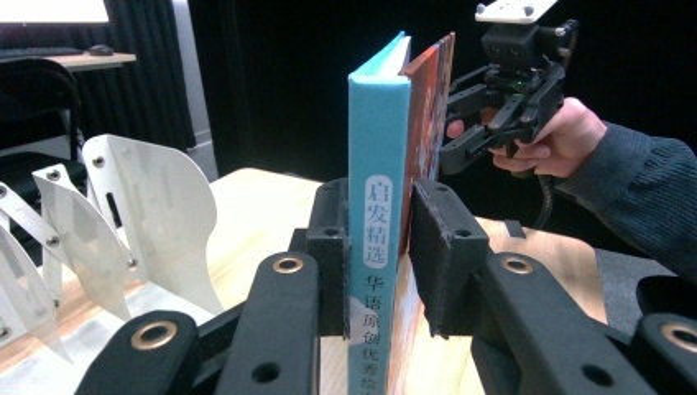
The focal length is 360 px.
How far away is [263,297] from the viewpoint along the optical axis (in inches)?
2.42

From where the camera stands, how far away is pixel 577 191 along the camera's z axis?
357 mm

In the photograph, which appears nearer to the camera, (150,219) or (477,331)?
(477,331)

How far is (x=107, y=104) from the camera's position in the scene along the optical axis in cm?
188.6

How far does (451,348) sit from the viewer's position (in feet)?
1.06

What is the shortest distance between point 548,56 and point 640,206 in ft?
0.57

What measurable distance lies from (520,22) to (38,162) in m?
1.53

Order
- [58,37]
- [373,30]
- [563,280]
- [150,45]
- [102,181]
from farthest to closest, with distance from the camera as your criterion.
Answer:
1. [150,45]
2. [58,37]
3. [373,30]
4. [563,280]
5. [102,181]

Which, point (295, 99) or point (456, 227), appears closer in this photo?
point (456, 227)

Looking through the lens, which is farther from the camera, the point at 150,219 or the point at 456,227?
the point at 150,219

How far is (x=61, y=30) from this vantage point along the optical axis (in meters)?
1.60

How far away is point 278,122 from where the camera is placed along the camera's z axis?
1.34 meters

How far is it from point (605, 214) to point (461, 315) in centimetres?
36.5

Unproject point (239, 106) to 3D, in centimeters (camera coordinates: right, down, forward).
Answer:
(-42.3, -35.4, 137.6)

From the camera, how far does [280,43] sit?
1225 mm

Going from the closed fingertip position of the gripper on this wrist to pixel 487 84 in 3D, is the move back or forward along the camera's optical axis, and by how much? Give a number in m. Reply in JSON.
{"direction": "forward", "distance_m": 0.201}

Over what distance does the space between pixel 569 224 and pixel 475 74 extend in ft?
3.10

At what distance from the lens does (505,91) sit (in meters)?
0.30

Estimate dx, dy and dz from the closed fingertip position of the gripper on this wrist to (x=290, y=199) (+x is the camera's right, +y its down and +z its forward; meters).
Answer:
(-0.106, -0.004, 0.475)

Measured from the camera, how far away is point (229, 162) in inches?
59.86

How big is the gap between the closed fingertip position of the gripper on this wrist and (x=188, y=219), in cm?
25.4

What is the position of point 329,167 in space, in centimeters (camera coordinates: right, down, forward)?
(-6.9, -11.2, 129.3)

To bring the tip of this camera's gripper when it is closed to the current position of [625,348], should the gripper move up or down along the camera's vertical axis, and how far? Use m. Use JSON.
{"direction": "down", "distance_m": 0.017}

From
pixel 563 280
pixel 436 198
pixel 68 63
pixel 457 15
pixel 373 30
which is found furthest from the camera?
pixel 68 63

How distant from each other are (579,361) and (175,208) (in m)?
0.33

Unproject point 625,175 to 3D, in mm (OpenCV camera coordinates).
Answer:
(258, -21, 330)

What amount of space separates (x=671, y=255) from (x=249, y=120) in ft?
4.20
